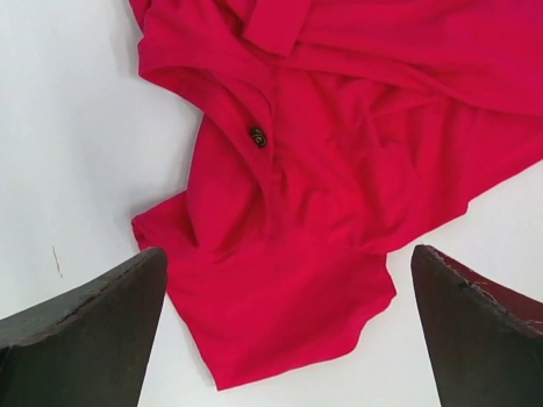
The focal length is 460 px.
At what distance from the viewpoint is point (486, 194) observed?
41.0 centimetres

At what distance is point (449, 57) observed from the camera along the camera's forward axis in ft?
1.224

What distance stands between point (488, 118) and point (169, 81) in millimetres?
279

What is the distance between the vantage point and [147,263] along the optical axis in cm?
13.2

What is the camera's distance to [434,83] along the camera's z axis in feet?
1.235

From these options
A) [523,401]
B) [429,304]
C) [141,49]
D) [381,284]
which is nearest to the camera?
[523,401]

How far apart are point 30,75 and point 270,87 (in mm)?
183

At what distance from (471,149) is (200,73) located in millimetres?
243

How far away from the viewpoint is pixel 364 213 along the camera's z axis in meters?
0.387

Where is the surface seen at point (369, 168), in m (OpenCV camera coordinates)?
(0.082, -0.030, 0.377)

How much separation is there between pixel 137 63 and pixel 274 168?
5.38 inches

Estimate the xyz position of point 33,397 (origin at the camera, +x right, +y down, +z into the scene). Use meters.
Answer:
(-0.039, 0.032, 0.076)

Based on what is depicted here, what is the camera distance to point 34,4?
352mm

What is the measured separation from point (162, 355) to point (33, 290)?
11.1cm

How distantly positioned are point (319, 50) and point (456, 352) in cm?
30.9

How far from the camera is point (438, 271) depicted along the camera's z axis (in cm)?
12.3

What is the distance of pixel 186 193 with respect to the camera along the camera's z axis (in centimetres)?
35.7

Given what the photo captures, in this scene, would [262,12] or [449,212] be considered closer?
[262,12]

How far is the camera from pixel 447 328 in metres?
0.116

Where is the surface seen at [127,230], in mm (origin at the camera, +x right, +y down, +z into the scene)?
(-114, 22, 365)

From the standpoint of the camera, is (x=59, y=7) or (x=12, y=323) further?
(x=59, y=7)

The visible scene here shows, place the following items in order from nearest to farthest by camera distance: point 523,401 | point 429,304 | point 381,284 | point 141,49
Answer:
point 523,401, point 429,304, point 141,49, point 381,284

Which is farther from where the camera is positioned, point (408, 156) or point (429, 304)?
point (408, 156)
